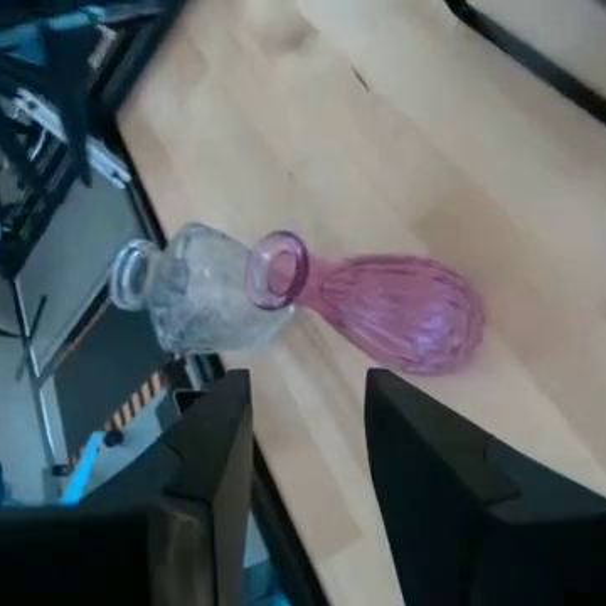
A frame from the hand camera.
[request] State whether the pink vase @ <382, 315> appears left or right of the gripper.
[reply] Right.
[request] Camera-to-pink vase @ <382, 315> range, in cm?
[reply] 26.9 centimetres.
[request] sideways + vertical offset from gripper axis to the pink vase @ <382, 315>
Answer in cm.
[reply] 4.7 centimetres to the right; 4.7 centimetres down.
